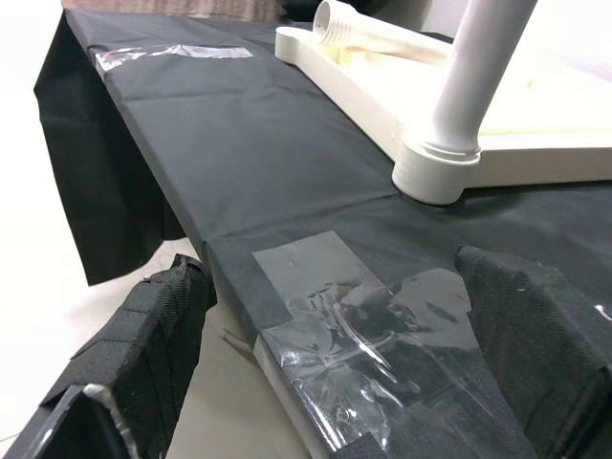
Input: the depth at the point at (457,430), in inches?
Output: approximately 5.6 in
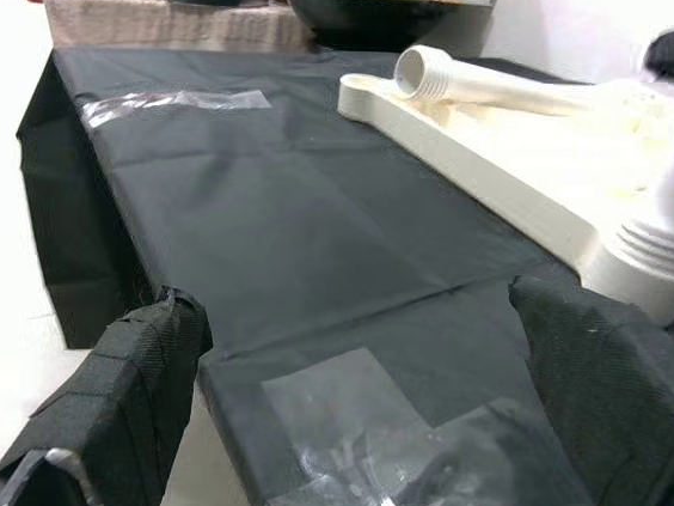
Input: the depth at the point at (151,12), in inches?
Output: approximately 36.6 in
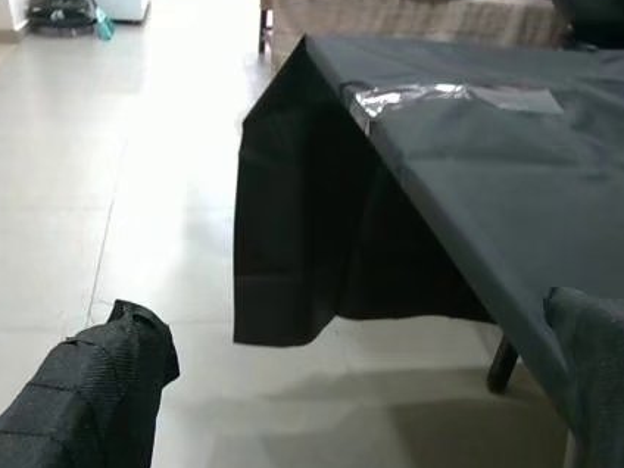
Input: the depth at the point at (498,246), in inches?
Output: approximately 11.7 in
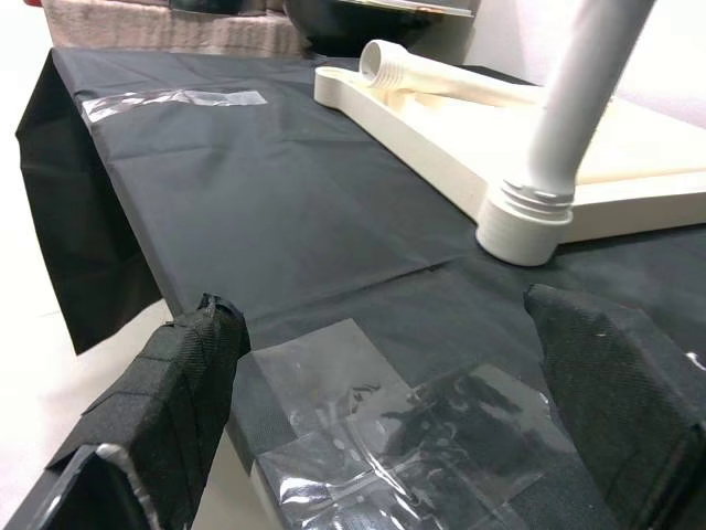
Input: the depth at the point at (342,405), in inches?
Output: approximately 7.0 in
